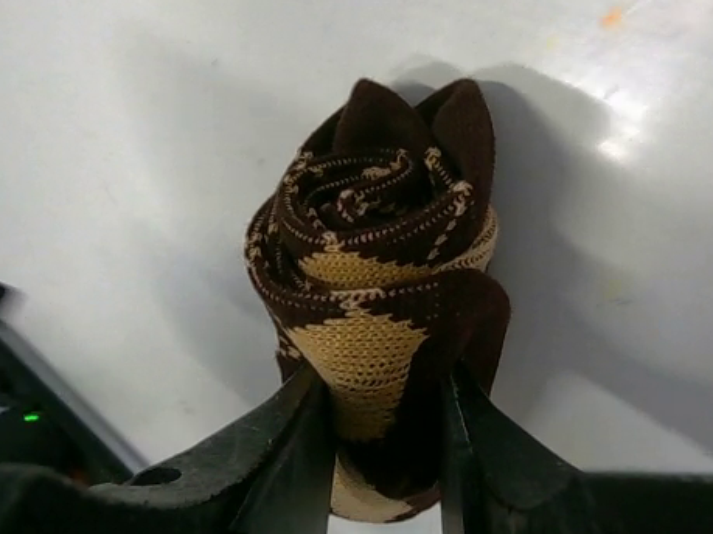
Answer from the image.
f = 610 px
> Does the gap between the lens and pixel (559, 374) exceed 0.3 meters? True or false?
false
